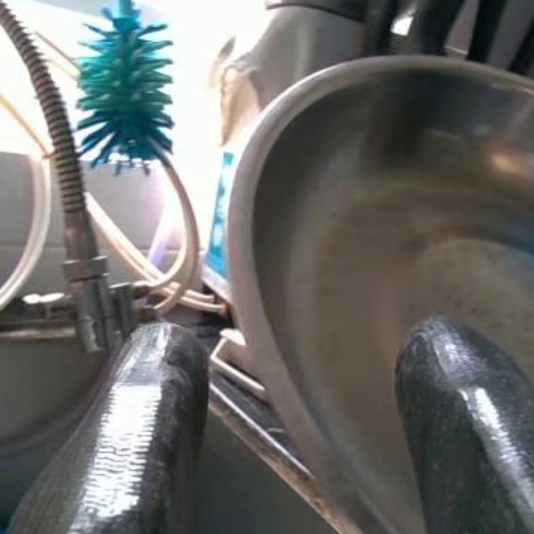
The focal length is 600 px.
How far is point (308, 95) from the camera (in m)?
0.156
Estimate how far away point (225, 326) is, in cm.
49.3
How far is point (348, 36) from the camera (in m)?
0.413
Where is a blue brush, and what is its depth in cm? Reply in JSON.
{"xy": [125, 81], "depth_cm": 33.0}
